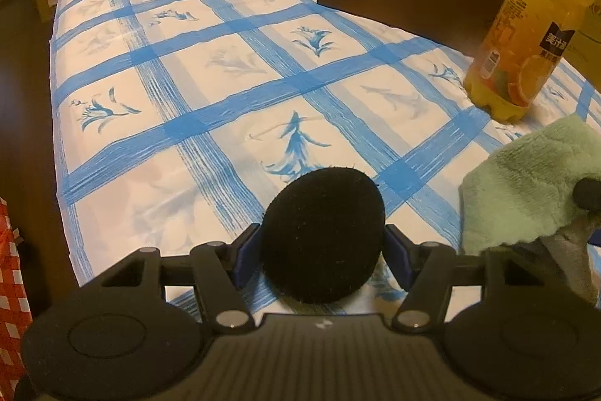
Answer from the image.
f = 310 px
To grasp the round black foam sponge, the gripper must open about 0.056 m.
Between the cloth at pixel [192, 104] and the round black foam sponge, the more distant from the lens is the cloth.
